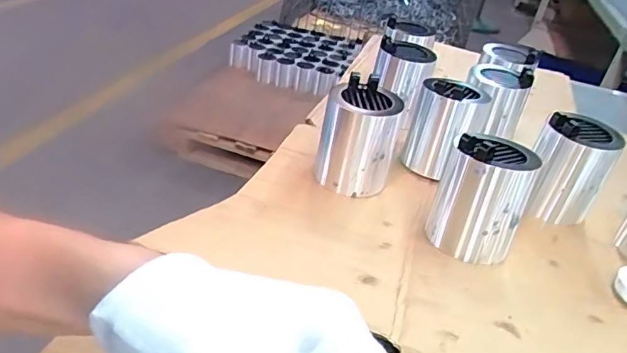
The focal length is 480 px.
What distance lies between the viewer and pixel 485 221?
1.561ft

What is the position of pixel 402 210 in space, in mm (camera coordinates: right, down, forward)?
(105, 41, 575)

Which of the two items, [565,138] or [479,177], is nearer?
[479,177]

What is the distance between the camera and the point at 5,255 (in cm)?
21.7

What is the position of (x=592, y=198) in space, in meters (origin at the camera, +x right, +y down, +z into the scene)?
(0.327, 0.025, 0.567)

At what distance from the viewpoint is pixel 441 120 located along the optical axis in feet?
1.995

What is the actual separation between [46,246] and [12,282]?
0.073 ft

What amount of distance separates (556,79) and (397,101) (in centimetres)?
66.8

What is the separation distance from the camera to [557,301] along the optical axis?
0.439 m

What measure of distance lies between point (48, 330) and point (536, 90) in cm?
101.4

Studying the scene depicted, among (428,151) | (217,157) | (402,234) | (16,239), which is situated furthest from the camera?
(217,157)

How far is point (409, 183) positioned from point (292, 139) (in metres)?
0.171

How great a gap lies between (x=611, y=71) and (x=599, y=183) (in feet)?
4.122

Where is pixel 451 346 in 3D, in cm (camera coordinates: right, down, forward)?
(9.2, 11.4, 32.5)

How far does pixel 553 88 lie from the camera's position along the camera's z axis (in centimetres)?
101.8

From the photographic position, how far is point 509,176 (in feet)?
1.499

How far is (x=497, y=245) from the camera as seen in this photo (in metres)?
0.491

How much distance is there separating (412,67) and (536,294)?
1.271 feet

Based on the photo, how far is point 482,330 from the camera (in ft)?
1.159

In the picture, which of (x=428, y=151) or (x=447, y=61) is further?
(x=447, y=61)

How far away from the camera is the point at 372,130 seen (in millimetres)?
544

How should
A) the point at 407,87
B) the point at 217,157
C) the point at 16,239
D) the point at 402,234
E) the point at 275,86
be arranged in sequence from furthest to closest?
the point at 275,86 → the point at 217,157 → the point at 407,87 → the point at 402,234 → the point at 16,239
